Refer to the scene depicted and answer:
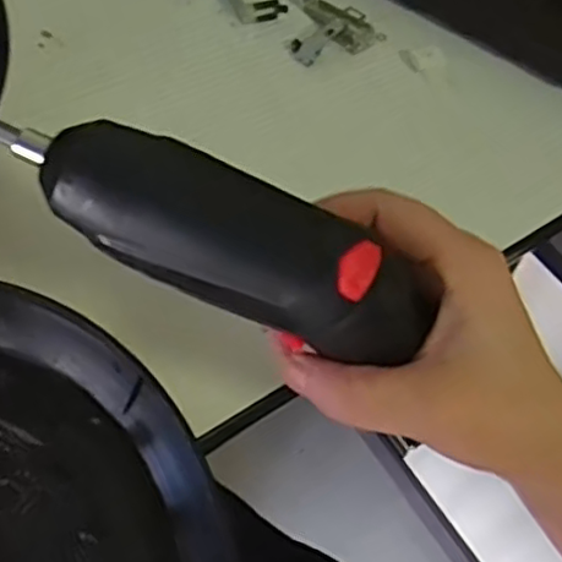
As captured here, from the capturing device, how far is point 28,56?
1.448 ft

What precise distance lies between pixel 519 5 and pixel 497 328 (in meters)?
0.318

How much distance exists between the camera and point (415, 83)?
441mm

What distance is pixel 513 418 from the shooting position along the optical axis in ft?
0.820

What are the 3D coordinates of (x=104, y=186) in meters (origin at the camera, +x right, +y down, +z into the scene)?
(-0.053, -0.029, 0.227)

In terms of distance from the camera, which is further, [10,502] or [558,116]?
[558,116]

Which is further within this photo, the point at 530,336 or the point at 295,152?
the point at 295,152

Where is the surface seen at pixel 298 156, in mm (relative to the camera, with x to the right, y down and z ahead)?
(10, -73, 435)

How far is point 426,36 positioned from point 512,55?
2.19 inches

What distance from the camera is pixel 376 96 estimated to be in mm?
440

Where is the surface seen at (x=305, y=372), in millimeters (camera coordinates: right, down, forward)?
(8, 29, 252)

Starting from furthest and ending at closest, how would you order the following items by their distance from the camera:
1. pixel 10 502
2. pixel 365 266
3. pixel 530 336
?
1. pixel 10 502
2. pixel 530 336
3. pixel 365 266

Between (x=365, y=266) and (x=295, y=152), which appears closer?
(x=365, y=266)

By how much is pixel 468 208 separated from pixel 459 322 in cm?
19.5

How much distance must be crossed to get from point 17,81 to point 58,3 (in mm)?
71

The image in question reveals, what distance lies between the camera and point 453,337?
24.5 centimetres

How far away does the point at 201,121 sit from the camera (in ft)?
1.461

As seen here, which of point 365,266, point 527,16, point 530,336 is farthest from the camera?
point 527,16

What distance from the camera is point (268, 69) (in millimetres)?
453

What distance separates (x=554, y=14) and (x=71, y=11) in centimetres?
31.0

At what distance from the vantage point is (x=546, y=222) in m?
0.422

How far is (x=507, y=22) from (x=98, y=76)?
0.862 ft

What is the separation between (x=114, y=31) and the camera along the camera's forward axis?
1.516 feet
